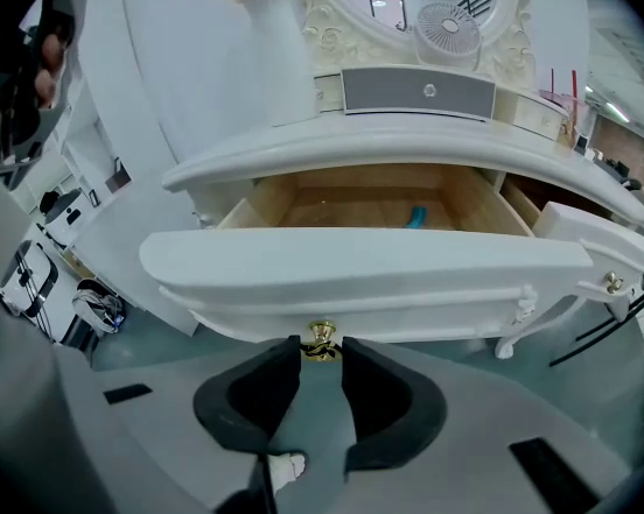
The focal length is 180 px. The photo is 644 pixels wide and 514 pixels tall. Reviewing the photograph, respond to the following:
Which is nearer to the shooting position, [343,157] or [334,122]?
[343,157]

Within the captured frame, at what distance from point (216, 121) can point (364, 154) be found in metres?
0.685

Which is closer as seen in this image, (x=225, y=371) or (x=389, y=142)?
(x=225, y=371)

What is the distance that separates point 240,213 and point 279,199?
0.286ft

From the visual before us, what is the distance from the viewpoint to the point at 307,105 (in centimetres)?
22.8

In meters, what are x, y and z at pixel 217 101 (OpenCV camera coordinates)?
(-0.364, -0.539, 0.432)

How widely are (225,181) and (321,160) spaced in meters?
0.119

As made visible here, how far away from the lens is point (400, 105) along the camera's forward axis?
0.197 meters

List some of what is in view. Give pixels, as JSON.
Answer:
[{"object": "brass knob", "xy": [320, 338]}, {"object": "small fan", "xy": [448, 29]}, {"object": "grey-fronted box", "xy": [417, 90]}]

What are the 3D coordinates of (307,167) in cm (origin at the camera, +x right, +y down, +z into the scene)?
(-1.4, -8.7, 15.7)

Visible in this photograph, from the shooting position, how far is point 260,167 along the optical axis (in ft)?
0.520

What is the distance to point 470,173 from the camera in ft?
0.604

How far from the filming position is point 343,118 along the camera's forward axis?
0.204 m

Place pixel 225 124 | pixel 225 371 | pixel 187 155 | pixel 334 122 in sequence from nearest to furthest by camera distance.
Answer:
pixel 225 371 < pixel 334 122 < pixel 225 124 < pixel 187 155

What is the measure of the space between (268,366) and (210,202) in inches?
10.57

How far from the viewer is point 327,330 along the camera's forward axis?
11.1cm

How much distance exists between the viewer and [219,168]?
6.61 inches

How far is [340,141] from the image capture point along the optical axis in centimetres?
13.7
